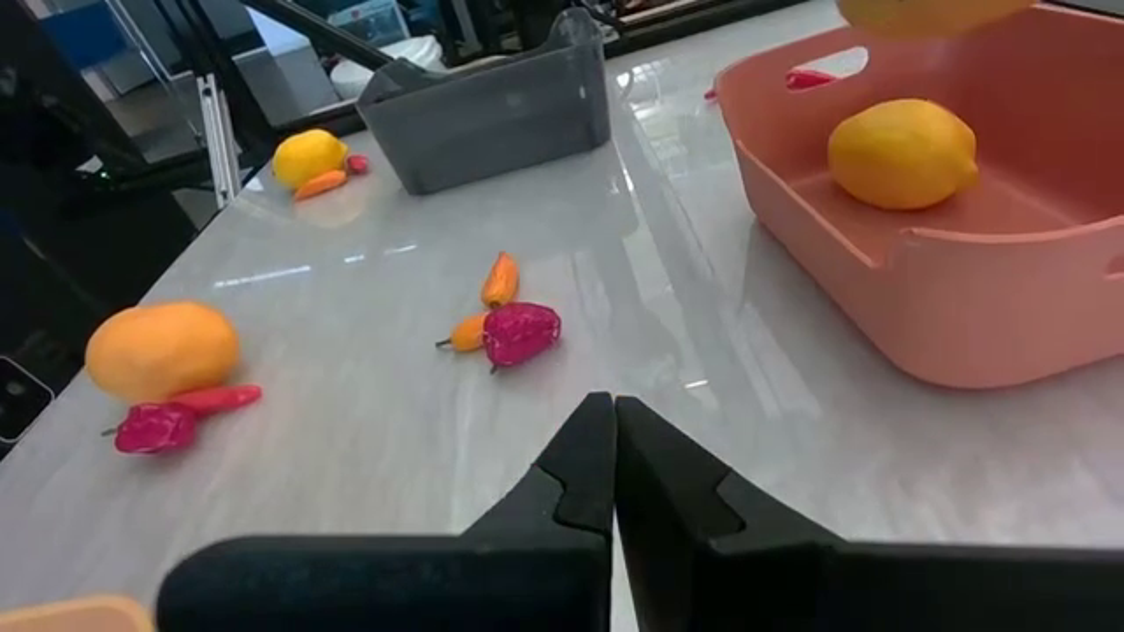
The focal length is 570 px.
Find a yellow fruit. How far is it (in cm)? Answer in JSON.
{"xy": [903, 146], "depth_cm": 27.3}
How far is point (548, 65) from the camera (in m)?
0.413
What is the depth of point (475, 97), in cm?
42.1
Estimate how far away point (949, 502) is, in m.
0.186
